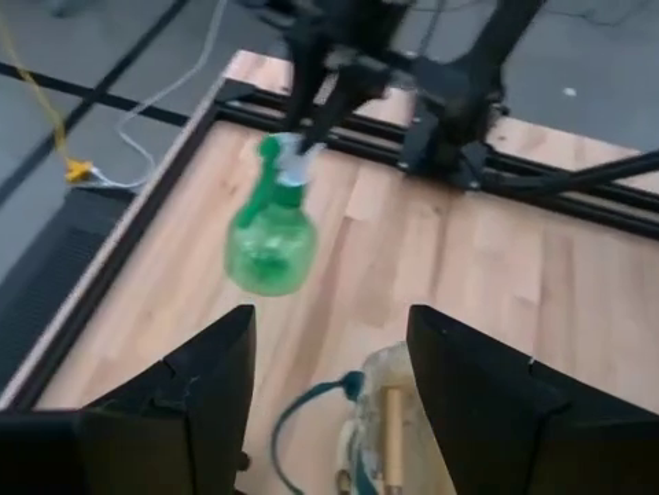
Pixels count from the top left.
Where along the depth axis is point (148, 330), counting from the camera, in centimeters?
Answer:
Roughly 51.9 cm from the viewpoint.
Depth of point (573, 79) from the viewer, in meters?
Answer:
2.355 m from the camera.
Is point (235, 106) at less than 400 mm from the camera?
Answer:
No
